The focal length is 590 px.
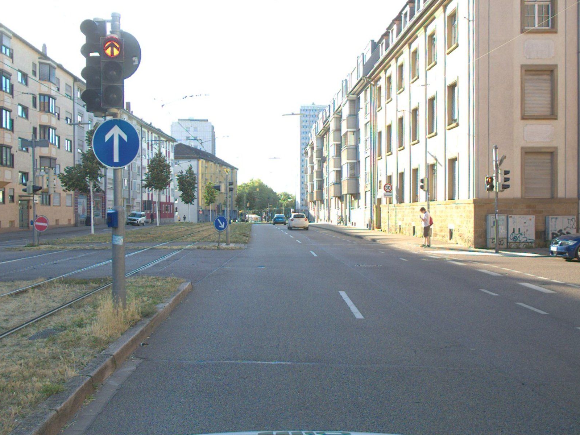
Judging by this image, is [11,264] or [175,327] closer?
[175,327]

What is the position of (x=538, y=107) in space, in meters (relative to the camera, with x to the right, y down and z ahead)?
(10.80, -4.58, 25.72)

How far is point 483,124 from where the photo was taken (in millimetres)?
25451

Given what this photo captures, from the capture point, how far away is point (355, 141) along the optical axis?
177 ft

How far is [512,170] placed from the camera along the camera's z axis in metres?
25.4

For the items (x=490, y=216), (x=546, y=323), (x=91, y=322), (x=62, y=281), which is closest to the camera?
(x=91, y=322)

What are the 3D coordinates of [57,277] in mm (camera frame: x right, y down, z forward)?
(-5126, 1254, 12798)

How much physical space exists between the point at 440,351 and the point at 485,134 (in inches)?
807

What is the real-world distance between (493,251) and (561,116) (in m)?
6.73

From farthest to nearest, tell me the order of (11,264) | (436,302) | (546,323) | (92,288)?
(11,264), (92,288), (436,302), (546,323)

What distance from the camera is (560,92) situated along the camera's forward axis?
83.9ft

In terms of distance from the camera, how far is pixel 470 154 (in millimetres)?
25978

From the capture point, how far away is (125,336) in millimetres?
6648

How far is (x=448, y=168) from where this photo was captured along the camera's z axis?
94.7ft

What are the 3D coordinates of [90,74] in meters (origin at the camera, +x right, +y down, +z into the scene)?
(-2.44, -1.66, 7.09)

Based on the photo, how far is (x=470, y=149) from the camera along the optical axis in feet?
85.2

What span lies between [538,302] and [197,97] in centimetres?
1615

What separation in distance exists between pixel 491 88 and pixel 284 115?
19.4m

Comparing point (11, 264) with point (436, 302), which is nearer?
point (436, 302)

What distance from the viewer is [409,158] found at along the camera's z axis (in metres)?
35.8

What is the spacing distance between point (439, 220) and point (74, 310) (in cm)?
2407

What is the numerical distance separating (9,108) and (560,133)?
39.6 m

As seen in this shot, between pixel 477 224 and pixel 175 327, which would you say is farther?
pixel 477 224
